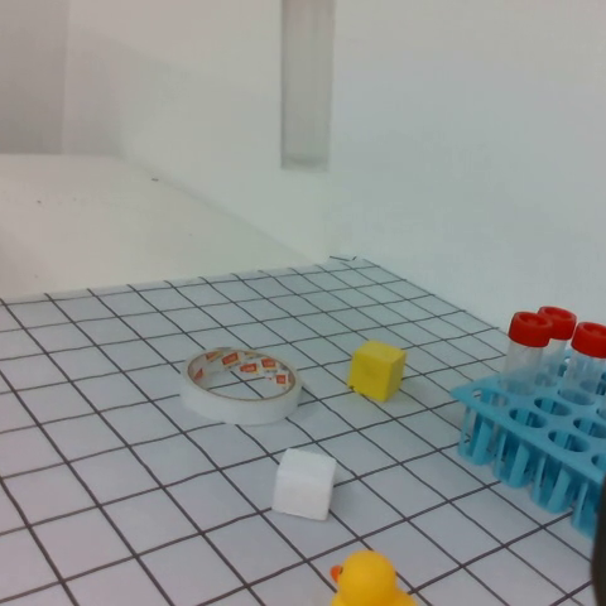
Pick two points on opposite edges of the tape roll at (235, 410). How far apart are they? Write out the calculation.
Actual size: about 8.8 cm
Opposite edges: (181, 382), (300, 391)
Apparent size = sqrt((300 - 181)^2 + (391 - 382)^2) = 119 px
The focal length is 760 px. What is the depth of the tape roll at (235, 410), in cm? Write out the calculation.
Distance from the camera = focal length * actual size / apparent size = 760 * 8.8 / 119 = 56.2 cm
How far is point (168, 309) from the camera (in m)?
0.71
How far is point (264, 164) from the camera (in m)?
1.09
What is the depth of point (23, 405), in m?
0.52
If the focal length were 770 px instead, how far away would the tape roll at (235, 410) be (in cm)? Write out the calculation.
Distance from the camera = focal length * actual size / apparent size = 770 * 8.8 / 119 = 56.9 cm
